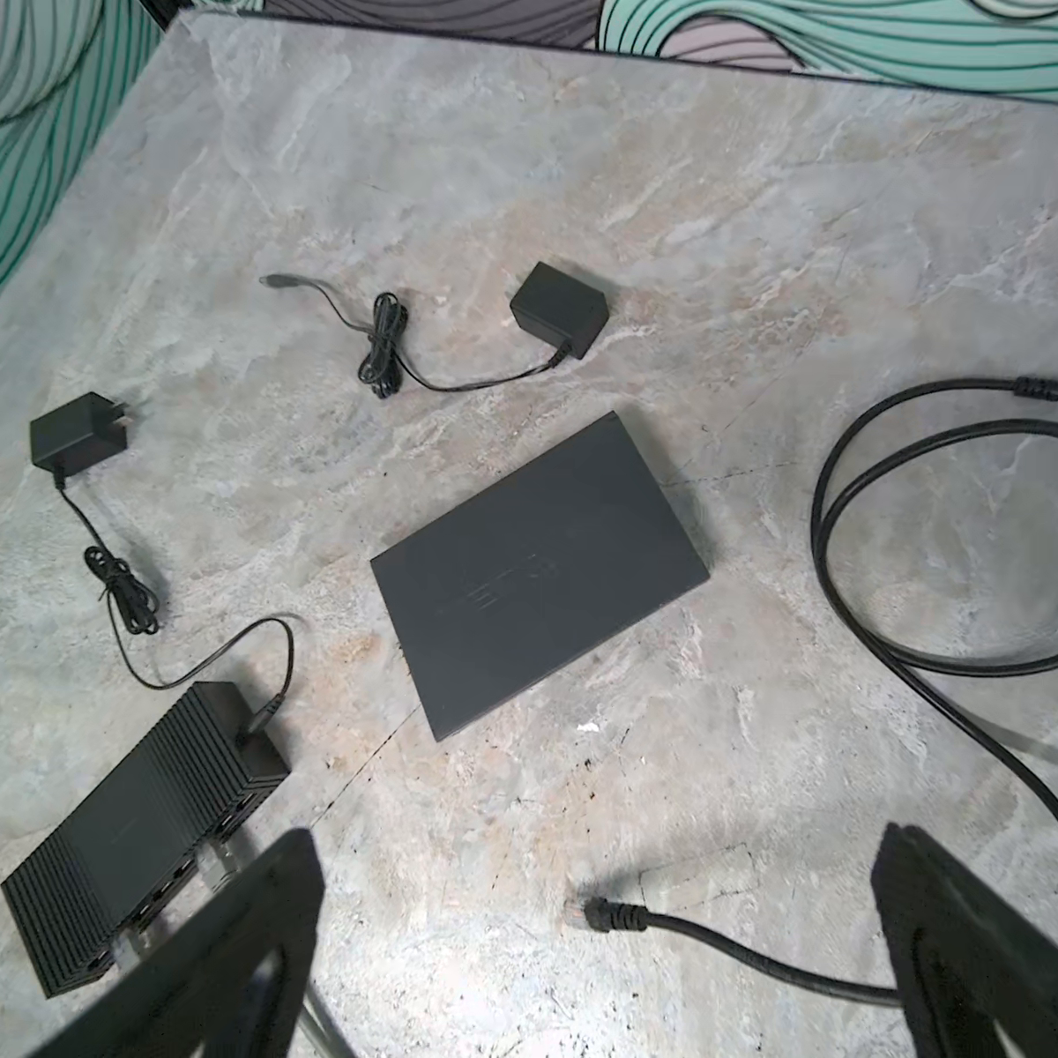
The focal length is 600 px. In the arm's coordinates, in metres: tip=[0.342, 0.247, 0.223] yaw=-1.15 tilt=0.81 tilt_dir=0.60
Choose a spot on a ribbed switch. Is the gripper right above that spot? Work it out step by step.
Ribbed switch: at (148, 825)
Going straight down, the gripper lands at: (669, 776)
Gap right in the image ≈ -0.272 m
Gap up in the image ≈ -0.023 m
Image right, in the arm's axes = (cos(yaw), sin(yaw)) = (cos(-1.15), sin(-1.15)) = (0.408, -0.913)
Image up, in the arm's axes = (-sin(yaw), cos(yaw)) = (0.913, 0.408)
Move = gap right × image right + gap up × image up = -0.272 × (0.408, -0.913) + (-0.023) × (0.913, 0.408) = (-0.132, 0.239) m
New position = tip + move = (0.342, 0.247) + (-0.132, 0.239) = (0.210, 0.486) m
Length of the move = √((-0.132)² + 0.239²) = 0.273 m
Lined up (within 0.02 m)? 0.273 ≥ 0.02, so no
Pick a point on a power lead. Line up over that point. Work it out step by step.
Power lead: at (221, 655)
Going straight down, the gripper lands at: (669, 776)
Gap right in the image ≈ -0.269 m
Gap up in the image ≈ 0.062 m
Image right, in the arm's axes = (cos(yaw), sin(yaw)) = (cos(-1.15), sin(-1.15)) = (0.408, -0.913)
Image up, in the arm's axes = (-sin(yaw), cos(yaw)) = (0.913, 0.408)
Move = gap right × image right + gap up × image up = -0.269 × (0.408, -0.913) + 0.062 × (0.913, 0.408) = (-0.053, 0.271) m
New position = tip + move = (0.342, 0.247) + (-0.053, 0.271) = (0.289, 0.518) m
Length of the move = √((-0.053)² + 0.271²) = 0.276 m
Already lined up (within 0.02 m)? 0.276 ≥ 0.02, so no
